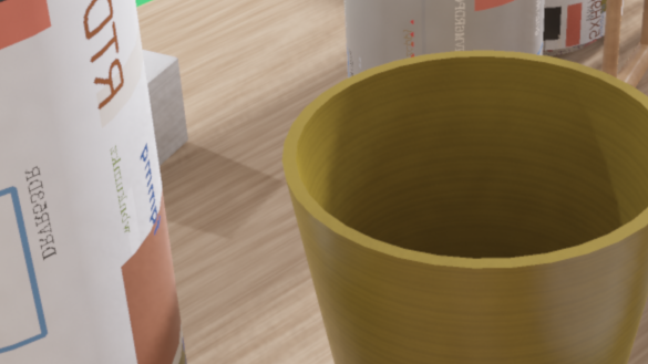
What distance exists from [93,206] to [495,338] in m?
0.085

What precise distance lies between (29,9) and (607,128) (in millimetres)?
152

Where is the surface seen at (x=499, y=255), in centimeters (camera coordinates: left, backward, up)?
(-4.5, -35.9, -1.9)

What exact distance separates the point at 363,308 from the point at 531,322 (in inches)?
1.38

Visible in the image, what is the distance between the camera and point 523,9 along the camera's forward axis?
44.1cm

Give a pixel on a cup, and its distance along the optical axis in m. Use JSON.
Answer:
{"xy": [482, 193], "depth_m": 0.353}

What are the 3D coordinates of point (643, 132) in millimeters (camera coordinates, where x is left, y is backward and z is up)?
(-72, -316, 11)

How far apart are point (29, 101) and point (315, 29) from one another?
313 mm

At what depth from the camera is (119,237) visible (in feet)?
0.876

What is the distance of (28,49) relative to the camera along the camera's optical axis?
0.232m

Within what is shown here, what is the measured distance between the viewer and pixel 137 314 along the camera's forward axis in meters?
0.280

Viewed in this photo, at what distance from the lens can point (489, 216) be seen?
355mm

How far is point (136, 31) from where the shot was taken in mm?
267

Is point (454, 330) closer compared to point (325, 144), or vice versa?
point (454, 330)

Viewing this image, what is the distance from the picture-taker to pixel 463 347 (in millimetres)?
285

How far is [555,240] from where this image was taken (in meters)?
0.350
